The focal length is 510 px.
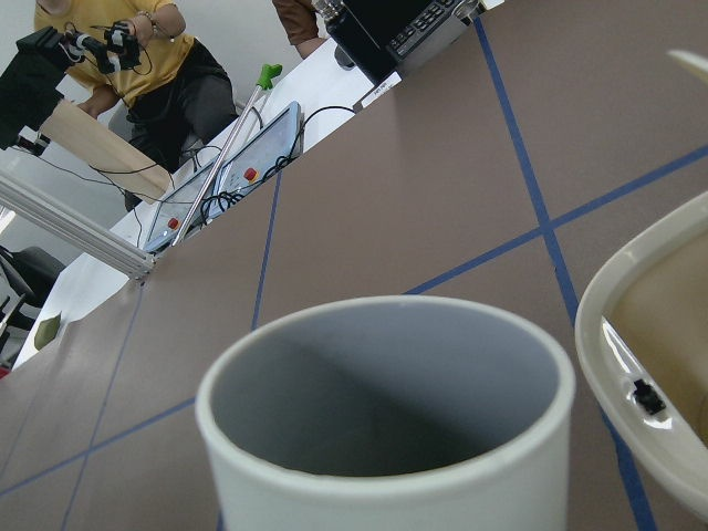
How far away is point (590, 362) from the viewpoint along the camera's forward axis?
219 mm

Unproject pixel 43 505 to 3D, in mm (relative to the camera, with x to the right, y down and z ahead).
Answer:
(-520, 403, 849)

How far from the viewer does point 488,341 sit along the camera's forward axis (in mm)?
137

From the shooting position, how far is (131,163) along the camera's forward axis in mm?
1676

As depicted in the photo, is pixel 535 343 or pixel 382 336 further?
pixel 382 336

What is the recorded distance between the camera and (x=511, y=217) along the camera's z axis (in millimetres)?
482

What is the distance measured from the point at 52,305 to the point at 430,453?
7.190ft

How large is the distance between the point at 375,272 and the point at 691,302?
356 mm

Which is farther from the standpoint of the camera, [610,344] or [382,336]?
[610,344]

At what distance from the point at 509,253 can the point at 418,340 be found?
0.337m

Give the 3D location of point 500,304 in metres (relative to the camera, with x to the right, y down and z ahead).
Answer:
(0.124, 0.035, 0.437)

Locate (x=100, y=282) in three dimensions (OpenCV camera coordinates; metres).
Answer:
(-0.851, 0.063, 1.705)

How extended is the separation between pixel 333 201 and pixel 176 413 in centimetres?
36.6

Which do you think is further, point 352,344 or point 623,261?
point 623,261

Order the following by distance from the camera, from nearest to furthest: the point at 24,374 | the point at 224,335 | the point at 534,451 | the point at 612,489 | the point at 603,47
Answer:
the point at 534,451, the point at 612,489, the point at 603,47, the point at 224,335, the point at 24,374

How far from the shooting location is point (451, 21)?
0.843 m

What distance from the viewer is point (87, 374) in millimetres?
1022

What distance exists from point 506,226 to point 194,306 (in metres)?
0.563

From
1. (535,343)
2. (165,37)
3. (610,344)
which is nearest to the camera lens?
(535,343)

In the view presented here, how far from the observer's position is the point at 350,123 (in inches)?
32.18

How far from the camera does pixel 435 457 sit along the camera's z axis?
0.160 m

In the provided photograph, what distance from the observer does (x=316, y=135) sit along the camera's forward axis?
1.134 m

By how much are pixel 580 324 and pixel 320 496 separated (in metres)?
0.178
